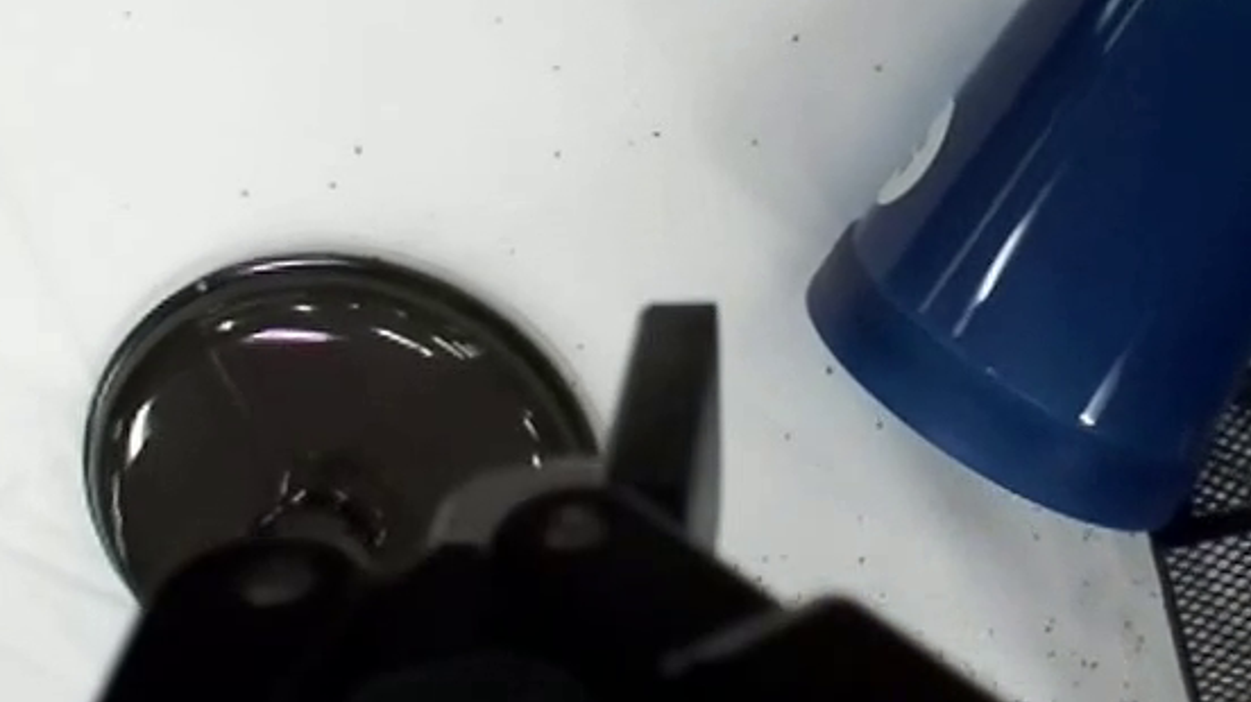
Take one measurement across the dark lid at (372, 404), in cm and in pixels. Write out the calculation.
Actual size ≈ 11.0 cm
Edge pixels: (83, 444), (568, 378)
Size in pixels = √((568 - 83)² + (444 - 378)²) = 489 px
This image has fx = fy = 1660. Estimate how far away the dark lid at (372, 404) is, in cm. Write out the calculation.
Distance from the camera = focal length × actual size / size in pixels = 1660 × 11.0 / 489 = 37.3 cm
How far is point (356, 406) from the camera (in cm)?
37.2
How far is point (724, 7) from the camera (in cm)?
35.0
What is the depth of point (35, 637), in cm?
40.9
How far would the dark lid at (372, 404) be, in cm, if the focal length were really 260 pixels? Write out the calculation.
Distance from the camera = focal length × actual size / size in pixels = 260 × 11.0 / 489 = 5.8 cm
